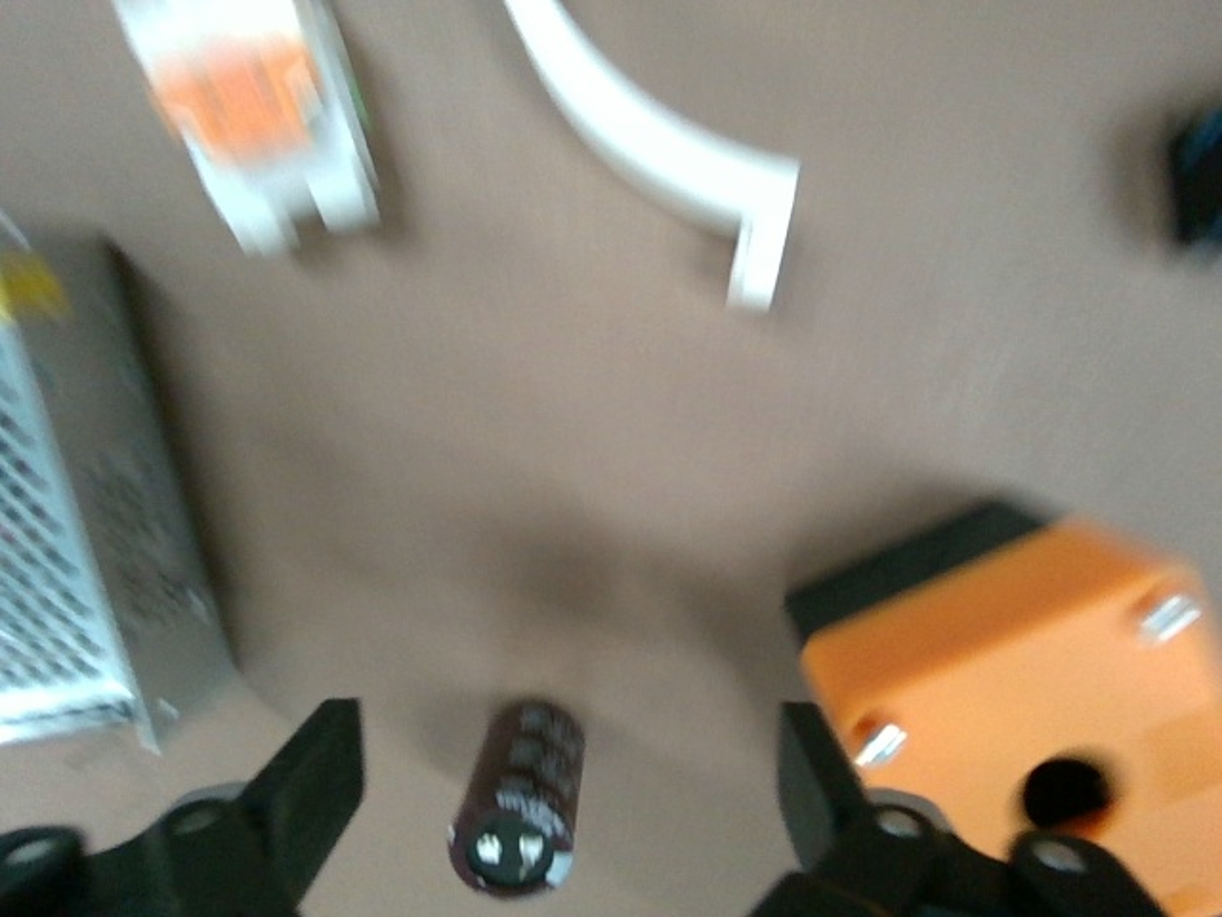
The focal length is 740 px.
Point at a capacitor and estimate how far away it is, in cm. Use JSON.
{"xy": [522, 801], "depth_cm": 17.2}
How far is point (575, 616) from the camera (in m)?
0.207
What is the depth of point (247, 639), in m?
0.210
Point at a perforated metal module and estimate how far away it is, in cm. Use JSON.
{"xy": [84, 556], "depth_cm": 16.5}
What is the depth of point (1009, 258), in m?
0.183
